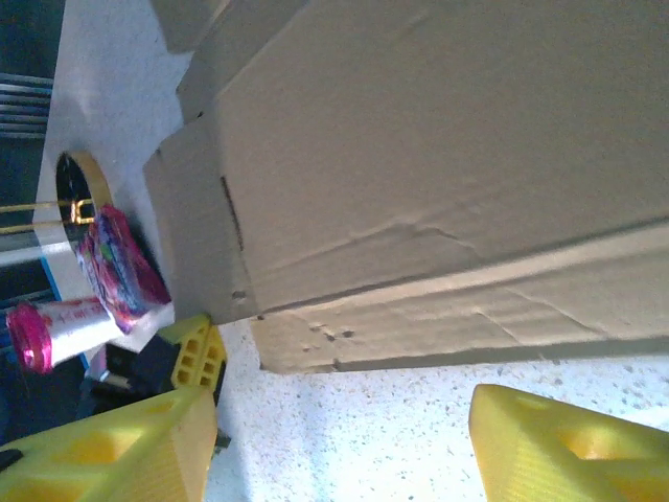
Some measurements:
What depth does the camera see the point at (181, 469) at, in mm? Estimated at 77 millimetres.
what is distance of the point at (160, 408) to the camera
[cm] The depth is 8 centimetres.
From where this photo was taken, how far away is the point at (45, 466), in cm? Somewhere near 6 centimetres.
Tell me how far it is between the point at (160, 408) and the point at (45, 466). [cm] Looks like 2 centimetres.
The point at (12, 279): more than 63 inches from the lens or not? no
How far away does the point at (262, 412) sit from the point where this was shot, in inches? Approximately 15 inches.
